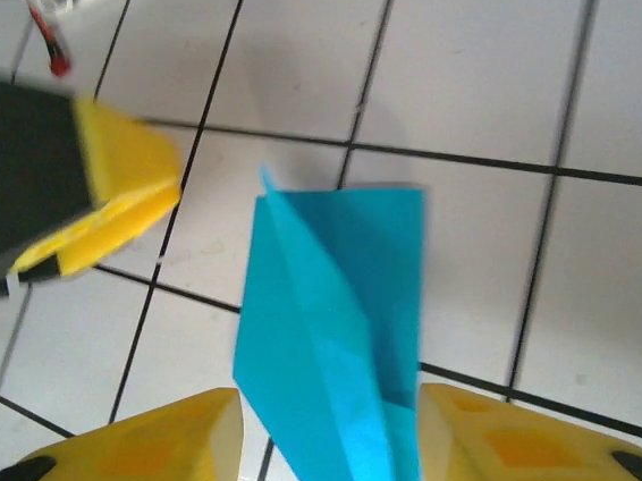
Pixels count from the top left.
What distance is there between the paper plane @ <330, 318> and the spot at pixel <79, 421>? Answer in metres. It's about 0.177 metres.
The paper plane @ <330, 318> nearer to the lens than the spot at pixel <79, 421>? yep
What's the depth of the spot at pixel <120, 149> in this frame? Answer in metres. Around 0.142 metres.
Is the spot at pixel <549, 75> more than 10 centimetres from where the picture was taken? yep
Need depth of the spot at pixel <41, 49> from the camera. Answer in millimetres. Depth: 349 millimetres.
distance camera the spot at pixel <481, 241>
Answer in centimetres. Looks like 20.6 centimetres.
